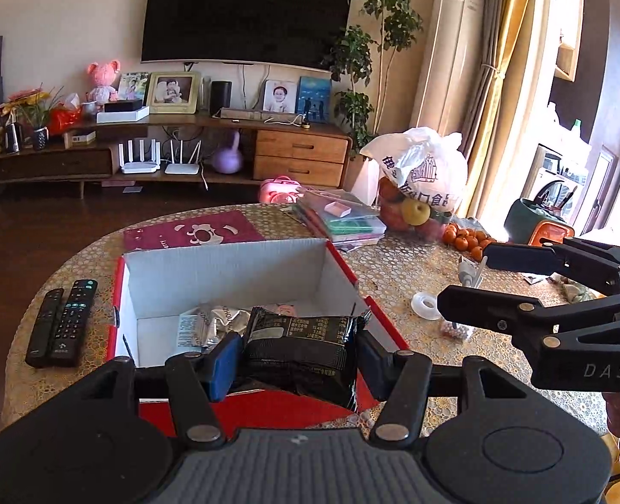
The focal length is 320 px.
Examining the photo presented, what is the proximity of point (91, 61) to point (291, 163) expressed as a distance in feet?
4.94

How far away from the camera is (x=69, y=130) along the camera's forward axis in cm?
139.3

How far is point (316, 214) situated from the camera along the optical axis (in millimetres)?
680

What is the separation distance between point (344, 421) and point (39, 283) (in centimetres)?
142.5

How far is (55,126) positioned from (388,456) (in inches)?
87.65

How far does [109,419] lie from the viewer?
54 mm

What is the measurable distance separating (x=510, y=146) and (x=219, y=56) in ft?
5.72

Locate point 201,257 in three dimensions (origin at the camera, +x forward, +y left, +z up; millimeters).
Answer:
(388, 136, -6)

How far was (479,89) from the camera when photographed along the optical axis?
1.42 metres

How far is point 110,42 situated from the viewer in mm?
1389

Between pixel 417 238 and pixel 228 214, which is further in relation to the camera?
pixel 417 238

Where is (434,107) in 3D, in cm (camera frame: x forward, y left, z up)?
(161.4, -71.7, 83.1)

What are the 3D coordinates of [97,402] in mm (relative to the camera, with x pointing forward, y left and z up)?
(58, 51, -36)

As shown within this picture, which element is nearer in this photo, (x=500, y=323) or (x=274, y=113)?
(x=500, y=323)

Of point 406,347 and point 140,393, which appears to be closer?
point 140,393

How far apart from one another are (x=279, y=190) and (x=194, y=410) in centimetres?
162.6

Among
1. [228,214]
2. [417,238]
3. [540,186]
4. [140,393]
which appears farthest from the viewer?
[540,186]

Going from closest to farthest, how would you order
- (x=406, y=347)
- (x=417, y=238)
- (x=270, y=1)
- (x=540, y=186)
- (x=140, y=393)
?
1. (x=140, y=393)
2. (x=406, y=347)
3. (x=417, y=238)
4. (x=270, y=1)
5. (x=540, y=186)

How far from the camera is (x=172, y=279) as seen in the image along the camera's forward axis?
38.6 centimetres

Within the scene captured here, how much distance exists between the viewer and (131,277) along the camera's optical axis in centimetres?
36.0

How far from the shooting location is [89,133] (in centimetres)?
147.1

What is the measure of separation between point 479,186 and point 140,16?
2.27m

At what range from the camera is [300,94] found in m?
1.83
